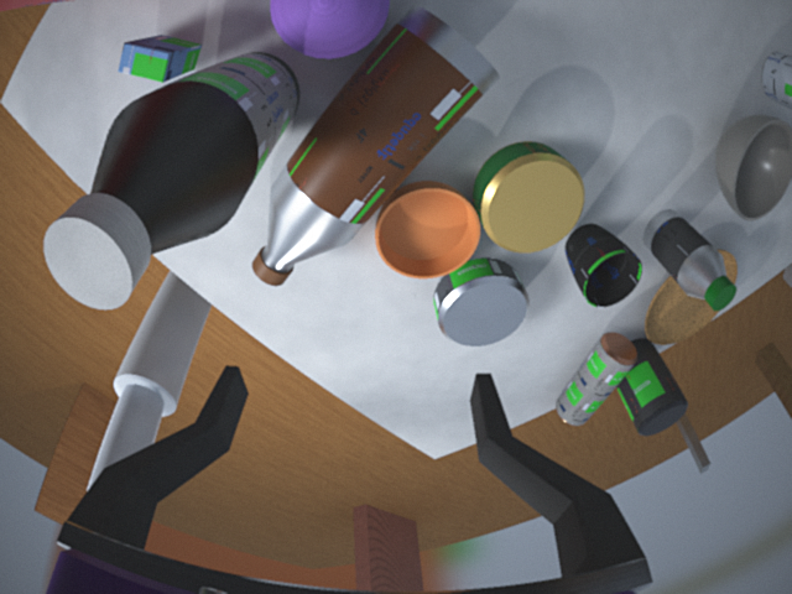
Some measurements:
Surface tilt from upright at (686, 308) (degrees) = 90
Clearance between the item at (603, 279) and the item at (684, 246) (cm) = 4.0
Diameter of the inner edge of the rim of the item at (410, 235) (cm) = 7.6
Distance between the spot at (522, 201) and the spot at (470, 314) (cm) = 11.3
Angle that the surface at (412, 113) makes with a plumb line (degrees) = 87
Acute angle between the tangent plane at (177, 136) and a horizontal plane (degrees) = 65
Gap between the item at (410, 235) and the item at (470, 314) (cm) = 1.3
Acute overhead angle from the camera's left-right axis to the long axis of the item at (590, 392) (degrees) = 80
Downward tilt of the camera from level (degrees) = 49
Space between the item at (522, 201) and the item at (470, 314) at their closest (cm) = 2.5
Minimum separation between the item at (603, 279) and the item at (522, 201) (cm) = 2.4
